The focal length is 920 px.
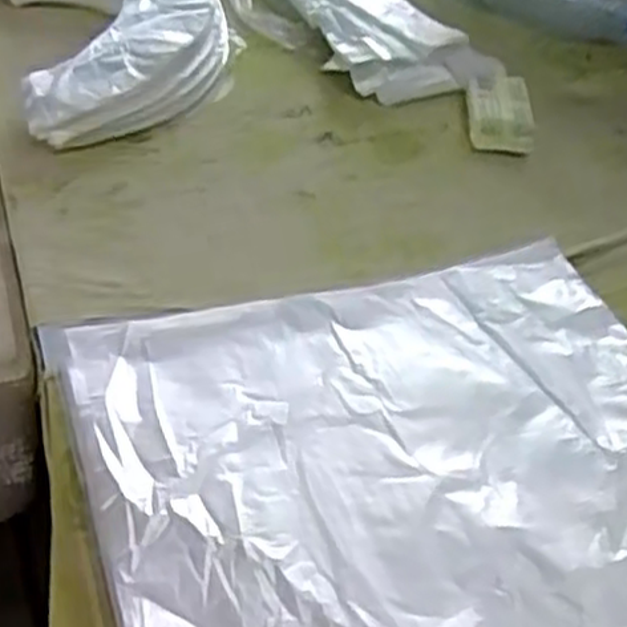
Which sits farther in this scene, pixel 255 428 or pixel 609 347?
pixel 609 347

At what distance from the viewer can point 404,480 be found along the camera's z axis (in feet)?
1.473

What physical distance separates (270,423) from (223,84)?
373mm

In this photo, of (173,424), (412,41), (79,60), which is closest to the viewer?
(173,424)

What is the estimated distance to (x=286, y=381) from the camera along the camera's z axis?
484 millimetres

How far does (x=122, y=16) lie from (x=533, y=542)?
508 mm

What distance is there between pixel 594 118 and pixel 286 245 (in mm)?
301

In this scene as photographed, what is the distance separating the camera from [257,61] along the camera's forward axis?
2.569 ft

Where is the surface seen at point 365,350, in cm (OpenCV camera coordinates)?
(2.8, 2.0, 50.6)

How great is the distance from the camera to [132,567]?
39.3cm

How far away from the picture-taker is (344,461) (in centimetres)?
45.5

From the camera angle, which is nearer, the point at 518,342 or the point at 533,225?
the point at 518,342

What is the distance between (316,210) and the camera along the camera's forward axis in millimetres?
623

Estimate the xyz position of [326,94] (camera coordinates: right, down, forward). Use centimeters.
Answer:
(1.0, -17.6, 74.3)

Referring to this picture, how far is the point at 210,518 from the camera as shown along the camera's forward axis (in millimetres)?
418

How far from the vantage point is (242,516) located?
421mm

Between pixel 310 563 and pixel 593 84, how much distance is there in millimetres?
548

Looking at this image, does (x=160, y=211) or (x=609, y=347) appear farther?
(x=160, y=211)

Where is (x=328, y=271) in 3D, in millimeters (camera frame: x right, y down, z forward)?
(9, -27, 595)

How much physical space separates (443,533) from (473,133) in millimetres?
355

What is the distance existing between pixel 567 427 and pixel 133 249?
274mm

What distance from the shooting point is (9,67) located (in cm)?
76.2

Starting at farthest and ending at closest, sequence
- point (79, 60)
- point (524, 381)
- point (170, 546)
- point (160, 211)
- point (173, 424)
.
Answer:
point (79, 60)
point (160, 211)
point (524, 381)
point (173, 424)
point (170, 546)
